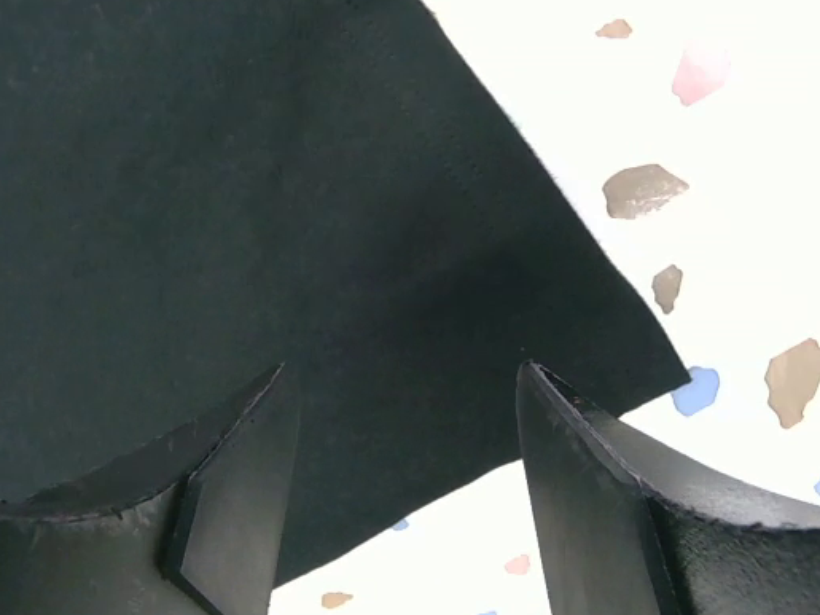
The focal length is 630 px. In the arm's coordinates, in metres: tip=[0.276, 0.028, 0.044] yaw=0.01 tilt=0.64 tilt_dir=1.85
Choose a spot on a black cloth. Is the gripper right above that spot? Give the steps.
Black cloth: pixel (199, 155)
Going straight down, the gripper lands at: (431, 335)
Gap right in the picture ≈ -0.066 m
Gap up in the picture ≈ 0.051 m
Picture right, in the arm's axes = (cos(yaw), sin(yaw)) = (cos(0.01), sin(0.01)) = (1.000, 0.010)
Picture up, in the arm's axes = (-sin(yaw), cos(yaw)) = (-0.010, 1.000)
Move = gap right × picture right + gap up × picture up = -0.066 × (1.000, 0.010) + 0.051 × (-0.010, 1.000) = (-0.067, 0.050) m
New position = tip + move = (0.276, 0.028) + (-0.067, 0.050) = (0.209, 0.078) m
Length of the move = √((-0.067)² + 0.050²) = 0.084 m
Lined up (within 0.02 m)? 0.084 ≥ 0.02, so no
